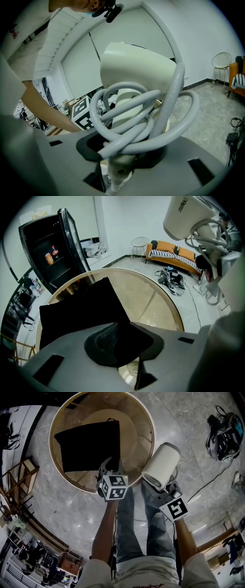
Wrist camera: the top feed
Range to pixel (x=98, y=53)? 125.4 centimeters.
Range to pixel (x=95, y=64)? 136.4 centimeters.
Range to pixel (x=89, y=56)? 131.7 centimeters.
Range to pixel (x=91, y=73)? 146.8 centimeters.
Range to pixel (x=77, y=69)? 152.6 centimeters.
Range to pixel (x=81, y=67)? 146.6 centimeters.
